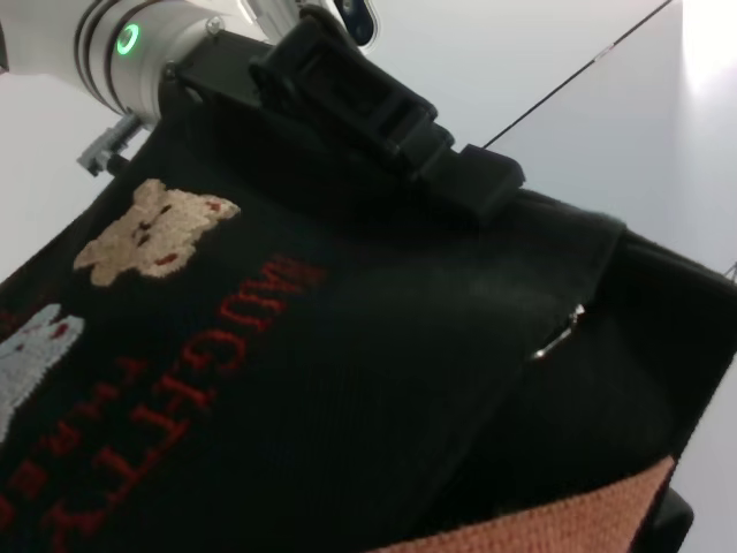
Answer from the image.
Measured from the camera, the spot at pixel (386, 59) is seven hundred seventy-six millimetres away.
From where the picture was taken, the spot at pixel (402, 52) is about seven hundred eighty-one millimetres away.
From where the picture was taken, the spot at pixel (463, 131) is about eight hundred thirty-one millimetres away.
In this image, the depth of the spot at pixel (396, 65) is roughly seven hundred eighty-two millimetres.
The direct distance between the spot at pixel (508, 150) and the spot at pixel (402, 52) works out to one hundred sixty-seven millimetres.
